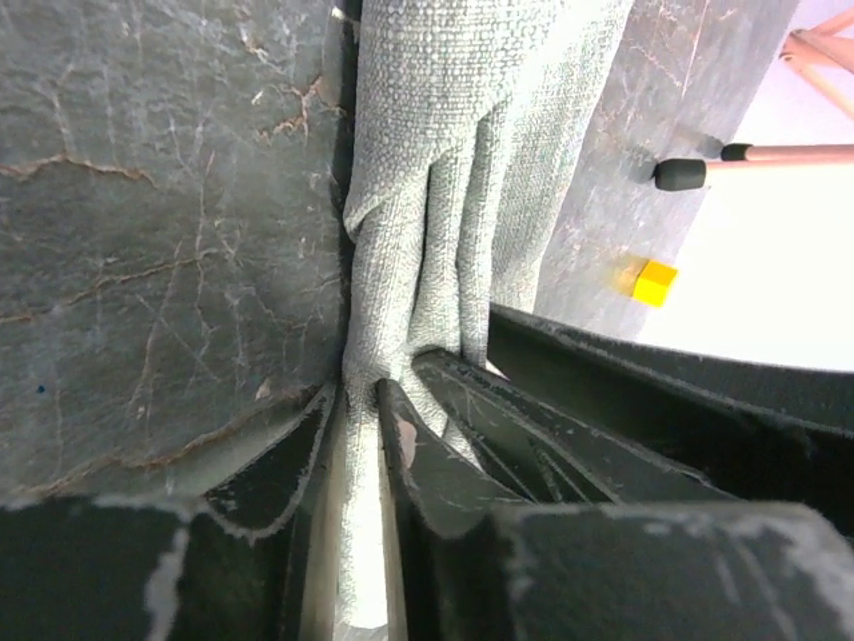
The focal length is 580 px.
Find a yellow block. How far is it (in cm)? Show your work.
Pixel: (657, 274)
Edges: (644, 302), (662, 263)
Size in pixels = √((662 - 644)² + (302 - 263)²) = 43 px
Actual size ≈ 3.5 cm
Distance = focal length · actual size / size in pixels = 580 · 3.5 / 43 = 47.2 cm
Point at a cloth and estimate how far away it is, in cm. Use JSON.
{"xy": [479, 70], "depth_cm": 10.4}
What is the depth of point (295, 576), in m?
0.061
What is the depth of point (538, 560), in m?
0.031
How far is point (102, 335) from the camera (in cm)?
8.8
